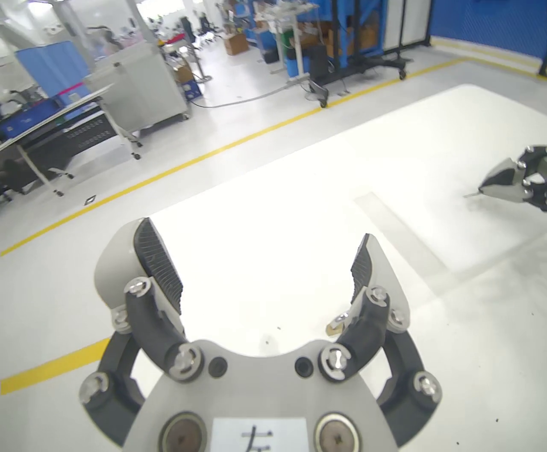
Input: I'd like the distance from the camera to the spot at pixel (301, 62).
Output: 102.8 in
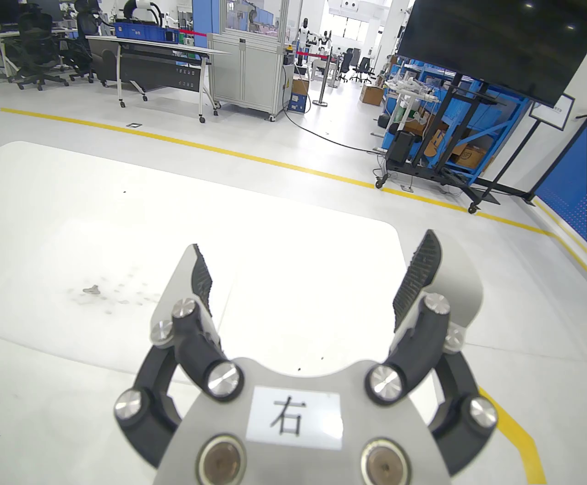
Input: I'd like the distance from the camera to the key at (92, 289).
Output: 11.0 in
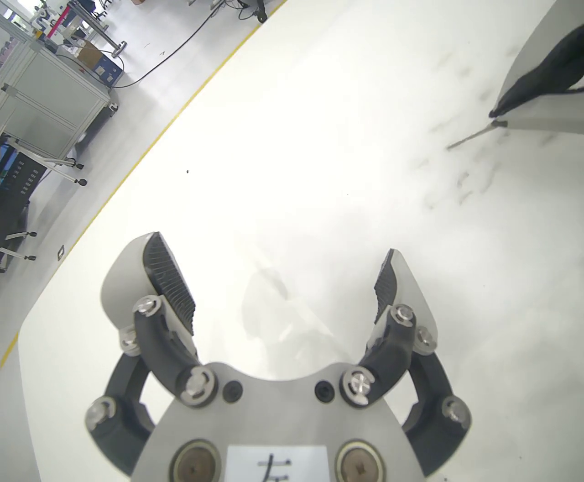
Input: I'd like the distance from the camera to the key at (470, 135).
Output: 5.7 in
